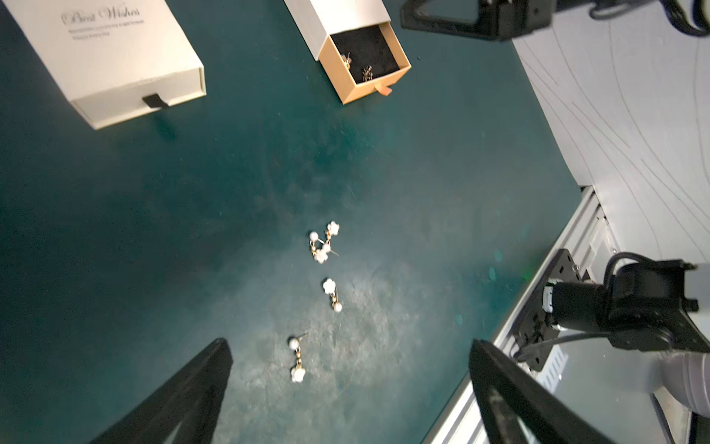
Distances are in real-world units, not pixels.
| distance pixel column 549, row 369 to pixel column 561, row 406 | 0.415 meters |
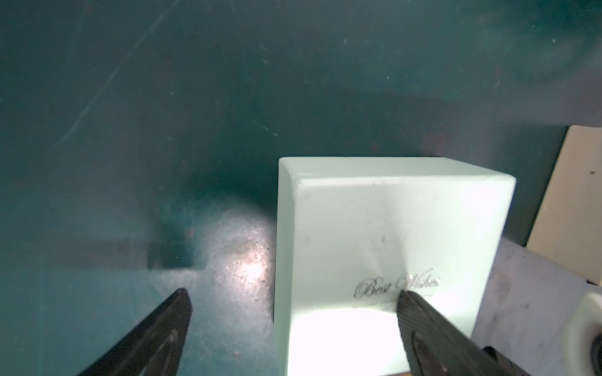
| distance pixel column 385, row 67 to pixel column 220, row 154 | 0.081 meters |
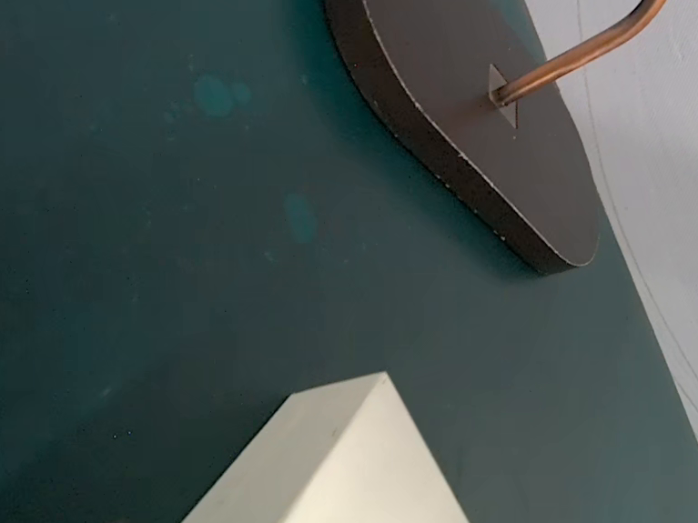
| distance pixel column 317, row 477 to pixel column 276, row 261 | 0.066 meters |
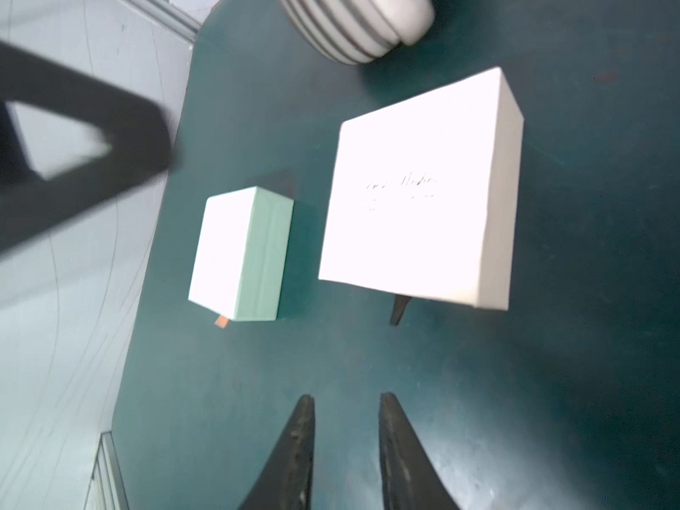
| distance pixel column 84, row 433 to pixel column 410, row 321 | 0.683 meters |
